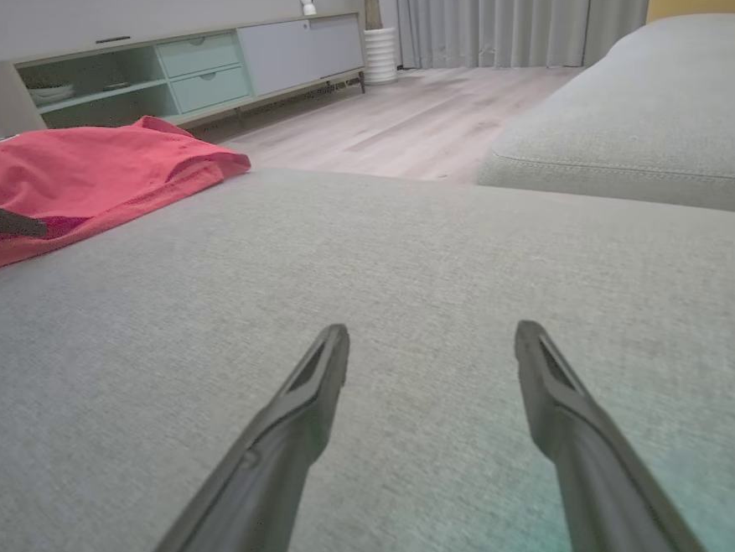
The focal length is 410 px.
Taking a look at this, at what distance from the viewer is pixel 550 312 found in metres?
0.165

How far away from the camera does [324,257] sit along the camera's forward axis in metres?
0.241

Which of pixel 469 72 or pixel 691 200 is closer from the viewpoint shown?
pixel 691 200

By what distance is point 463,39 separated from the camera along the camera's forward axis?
3587 millimetres

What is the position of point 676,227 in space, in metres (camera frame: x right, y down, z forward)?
(0.179, -0.029, 0.219)

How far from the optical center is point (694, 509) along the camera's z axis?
9.1 cm

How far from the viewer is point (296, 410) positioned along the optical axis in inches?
3.25

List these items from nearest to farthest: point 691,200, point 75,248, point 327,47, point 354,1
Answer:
point 75,248 → point 691,200 → point 327,47 → point 354,1

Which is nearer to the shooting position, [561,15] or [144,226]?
[144,226]

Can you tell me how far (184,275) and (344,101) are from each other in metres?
2.932

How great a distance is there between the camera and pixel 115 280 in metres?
0.264

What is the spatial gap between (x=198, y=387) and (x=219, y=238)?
0.143 meters

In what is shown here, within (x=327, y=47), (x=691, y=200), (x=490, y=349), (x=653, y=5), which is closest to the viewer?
(x=490, y=349)

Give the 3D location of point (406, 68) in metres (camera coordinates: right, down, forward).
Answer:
(0.373, -1.959, 4.011)

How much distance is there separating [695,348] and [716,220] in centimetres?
14.5

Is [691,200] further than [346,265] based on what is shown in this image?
Yes

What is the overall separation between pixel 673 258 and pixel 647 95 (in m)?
0.489

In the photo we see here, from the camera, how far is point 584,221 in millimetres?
240

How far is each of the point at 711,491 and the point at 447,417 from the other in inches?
2.99

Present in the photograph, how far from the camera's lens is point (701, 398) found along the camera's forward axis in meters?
0.116

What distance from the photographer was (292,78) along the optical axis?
2574 millimetres

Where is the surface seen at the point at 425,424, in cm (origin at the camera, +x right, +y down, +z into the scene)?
(1.9, 4.8, 13.1)

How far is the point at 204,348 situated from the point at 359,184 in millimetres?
212
